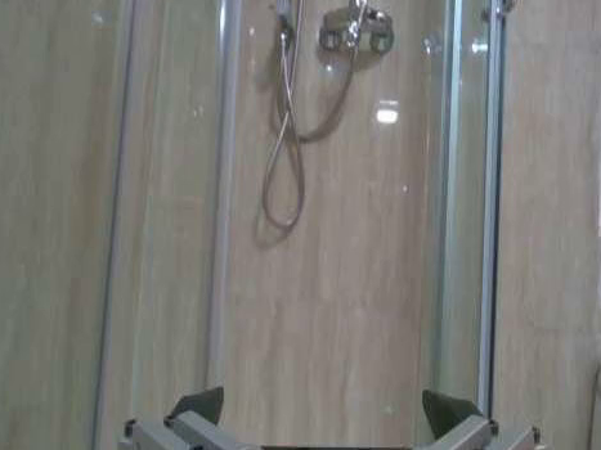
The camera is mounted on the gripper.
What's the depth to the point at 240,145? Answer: 1190 millimeters
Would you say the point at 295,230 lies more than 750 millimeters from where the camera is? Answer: yes
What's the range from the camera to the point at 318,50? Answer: 1215 millimeters
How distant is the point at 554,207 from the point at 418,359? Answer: 469 millimeters
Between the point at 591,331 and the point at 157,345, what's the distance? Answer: 1140 millimeters
